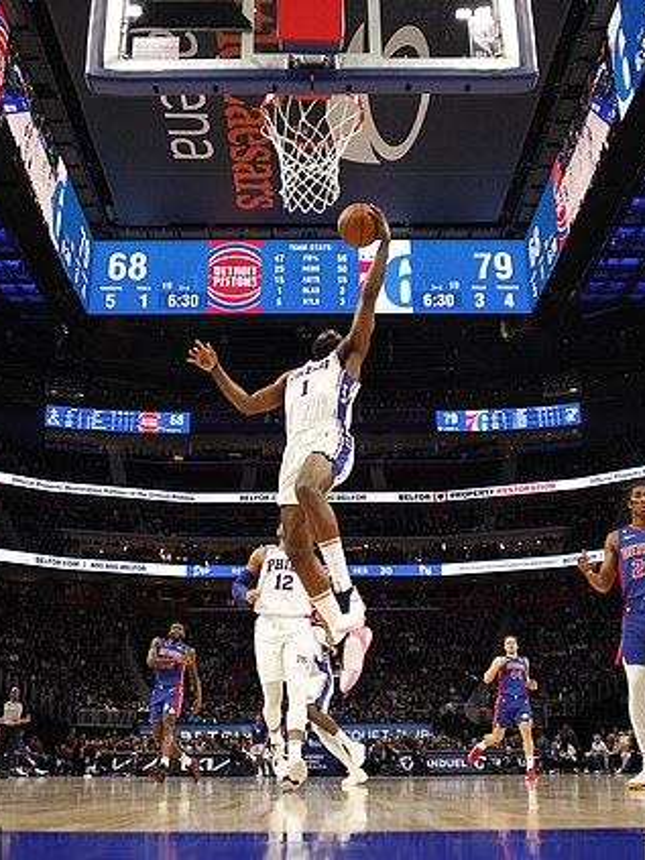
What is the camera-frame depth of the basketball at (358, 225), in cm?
550.4
